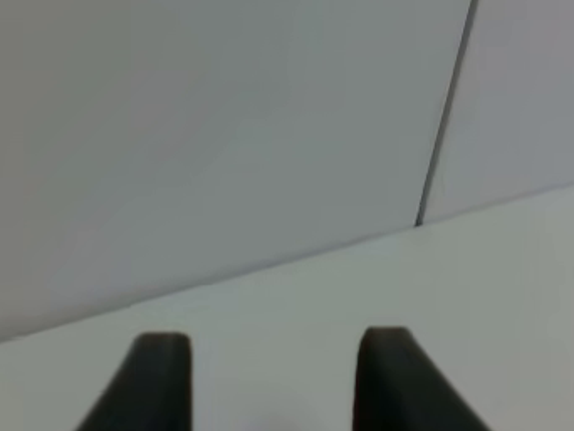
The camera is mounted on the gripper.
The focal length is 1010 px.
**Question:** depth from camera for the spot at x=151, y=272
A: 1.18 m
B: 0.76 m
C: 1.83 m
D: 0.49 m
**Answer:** D

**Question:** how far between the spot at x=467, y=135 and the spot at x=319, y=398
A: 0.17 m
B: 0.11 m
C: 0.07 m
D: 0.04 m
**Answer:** A

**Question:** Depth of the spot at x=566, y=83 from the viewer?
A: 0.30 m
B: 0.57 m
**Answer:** B

